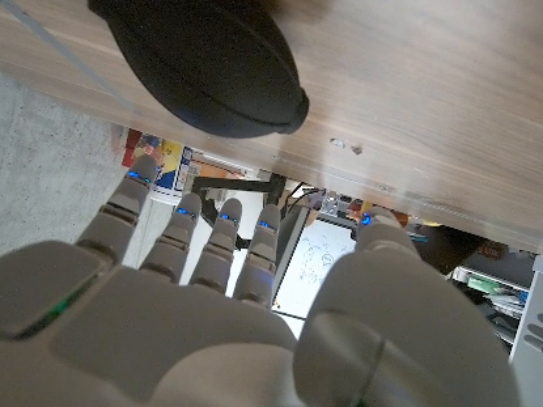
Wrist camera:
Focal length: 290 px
What distance is the wooden table at pixel x=527, y=90 from the camera at (millimeters)?
About 133 millimetres.
